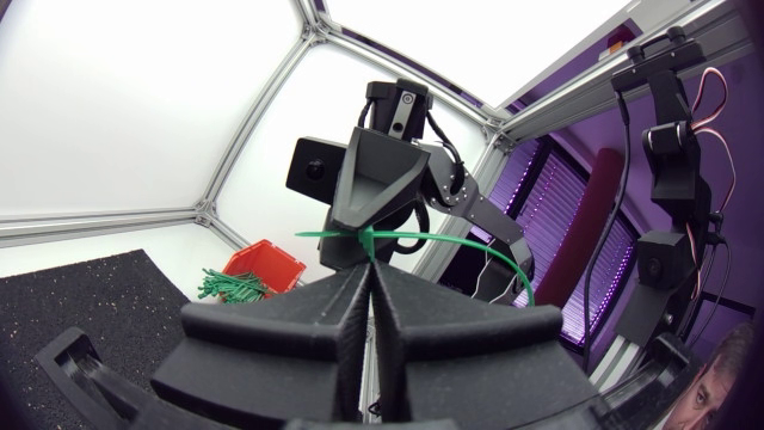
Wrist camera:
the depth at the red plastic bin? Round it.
About 69 centimetres.

